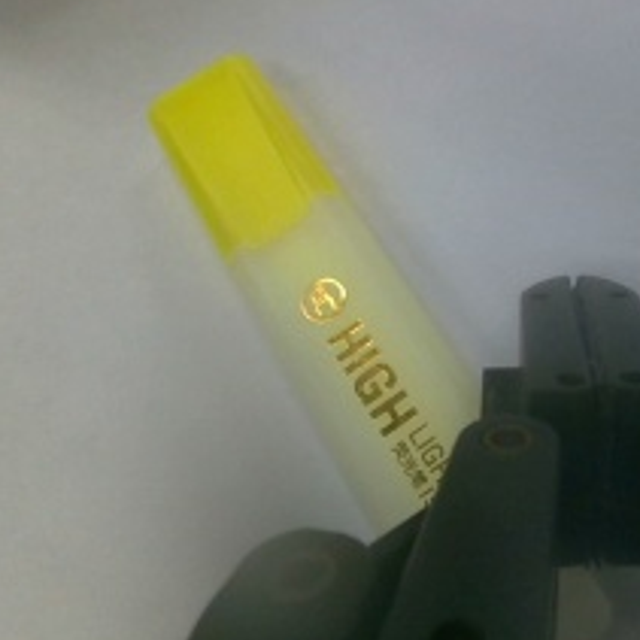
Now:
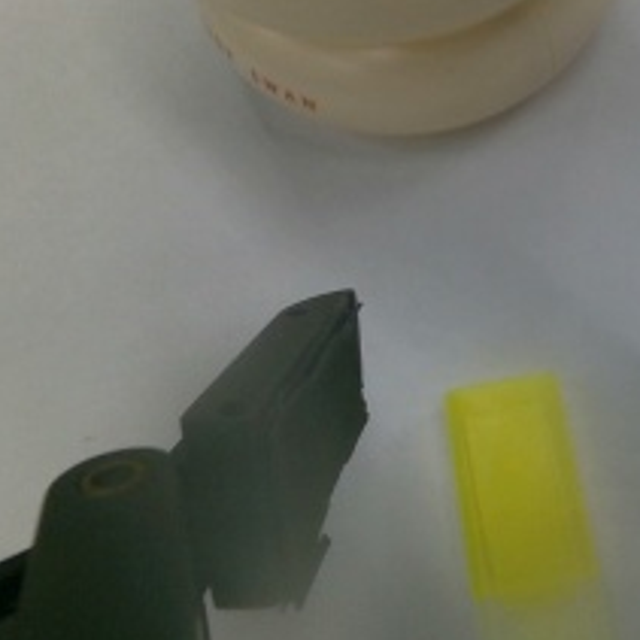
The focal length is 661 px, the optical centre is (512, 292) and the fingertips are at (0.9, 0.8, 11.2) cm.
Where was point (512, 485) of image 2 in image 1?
[225, 159]
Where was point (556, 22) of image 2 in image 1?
out of view
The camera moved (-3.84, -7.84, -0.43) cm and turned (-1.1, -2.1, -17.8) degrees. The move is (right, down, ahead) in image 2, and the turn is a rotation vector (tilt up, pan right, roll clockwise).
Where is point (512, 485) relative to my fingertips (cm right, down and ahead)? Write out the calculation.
Match in image 1: (225, 159)
Lens distortion: small
With the camera's turn undone = (225, 159) rotated by (1.1, 2.1, 17.8) degrees = (307, 71)
Parallax in y = 71 - 485 = -414 px
Pixels from centre = 71 - 292 = -221 px
Depth = (focal length · move down - pixels from centre · move ahead) / parallax = (661 · (-7.84) - (-221) · (-0.43)) / (-414) = (-5182.24 - 95.03) / (-414) = -5277.27 / (-414) = 12.7 cm
Right of the camera = (x - centre x) · depth / focal length = (512 - 512) · 12.7 / 661 = 0.0 cm
Down from the camera = (y - centre y) · depth / focal length = (485 - 292) · 12.7 / 661 = 3.7 cm
From the fingertips = (right, down, depth) - fingertips = (0.0, 3.7, 12.7) - (0.9, 0.8, 11.2) = (-0.9, 2.9, 1.5) cm
Between the fingers? no
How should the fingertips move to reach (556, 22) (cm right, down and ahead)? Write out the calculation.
Match in image 1: out of view, so can't triangulate
Depth ≈ 14.3 cm
Right of the camera = (x - centre x) · depth / focal length = (556 - 512) · 14.3 / 661 = 1.0 cm
Down from the camera = (y - centre y) · depth / focal length = (22 - 292) · 14.3 / 661 = -5.8 cm
From the fingertips = (right, down, depth) - fingertips = (1.0, -5.8, 14.3) - (0.9, 0.8, 11.2) = (0.1, -6.6, 3.1) cm
Between the fingers? no
